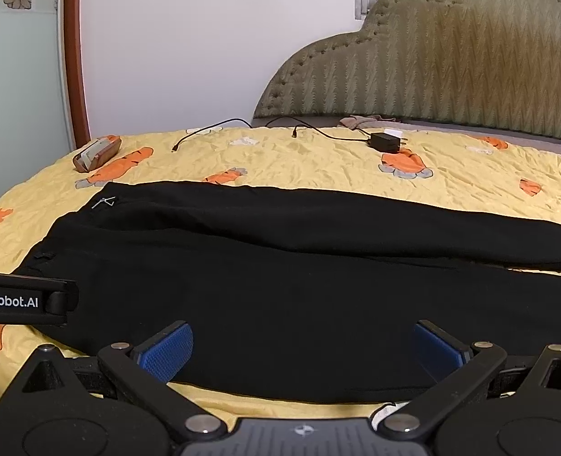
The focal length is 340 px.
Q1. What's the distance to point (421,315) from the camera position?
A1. Close to 24.6 centimetres.

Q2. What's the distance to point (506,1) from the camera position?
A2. Close to 93.4 centimetres.

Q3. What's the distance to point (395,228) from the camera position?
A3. Close to 35.5 centimetres.

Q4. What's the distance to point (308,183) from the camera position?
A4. Close to 51.7 centimetres.

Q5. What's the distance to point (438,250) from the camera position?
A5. Close to 32.0 centimetres.

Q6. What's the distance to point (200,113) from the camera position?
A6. Close to 124.5 centimetres.

